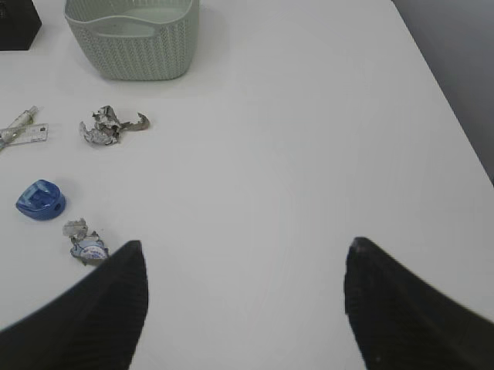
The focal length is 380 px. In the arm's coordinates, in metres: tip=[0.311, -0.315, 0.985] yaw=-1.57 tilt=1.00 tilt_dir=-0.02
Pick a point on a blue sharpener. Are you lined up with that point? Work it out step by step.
Blue sharpener: pixel (42, 202)
Where the gripper would land if lowered straight down: (232, 349)
Error right in the picture ≈ -0.186 m
Error up in the picture ≈ 0.134 m
Picture right, in the arm's axes = (cos(yaw), sin(yaw)) = (cos(-1.57), sin(-1.57)) = (0.001, -1.000)
Picture up, in the arm's axes = (-sin(yaw), cos(yaw)) = (1.000, 0.001)
Move = error right × picture right + error up × picture up = -0.186 × (0.001, -1.000) + 0.134 × (1.000, 0.001) = (0.134, 0.186) m
New position = tip + move = (0.311, -0.315) + (0.134, 0.186) = (0.445, -0.129) m
Distance to move = √(0.134² + 0.186²) = 0.229 m
Lined up (within 0.02 m)? 0.229 ≥ 0.02, so no
